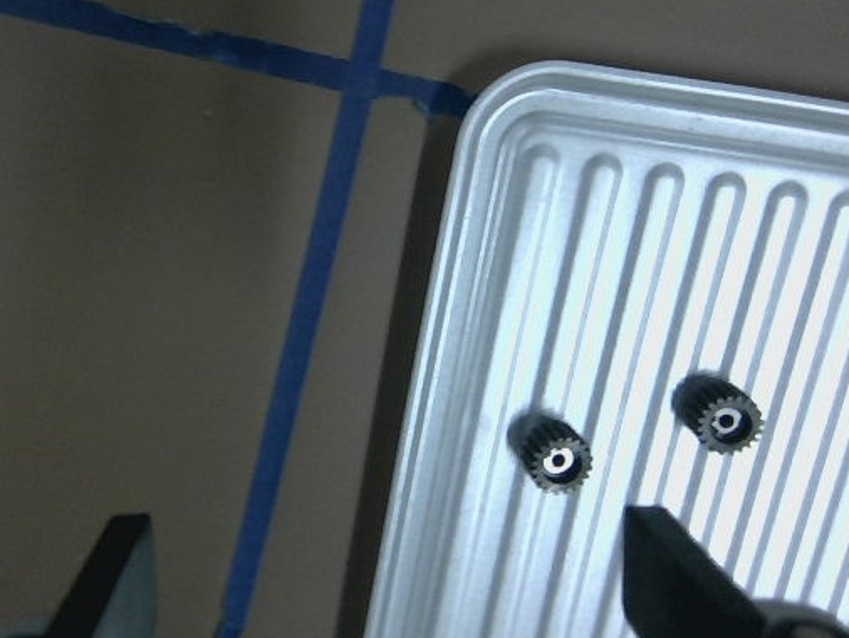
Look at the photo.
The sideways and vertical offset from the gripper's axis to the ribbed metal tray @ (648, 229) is 0.092 m to the right and 0.056 m up.
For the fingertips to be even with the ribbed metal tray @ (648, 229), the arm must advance 0.097 m.
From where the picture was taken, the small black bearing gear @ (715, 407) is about 0.251 m away.
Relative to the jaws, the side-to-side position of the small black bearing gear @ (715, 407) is 0.114 m to the right.
